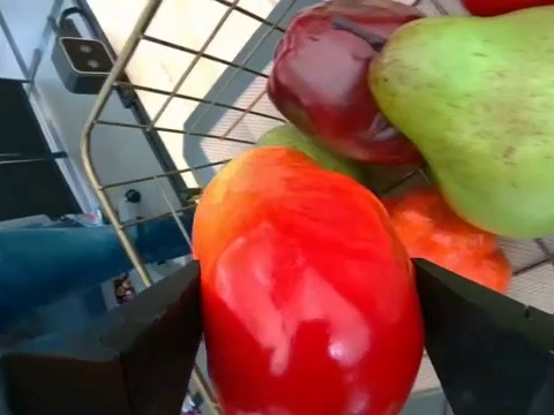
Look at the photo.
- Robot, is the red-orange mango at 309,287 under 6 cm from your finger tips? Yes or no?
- yes
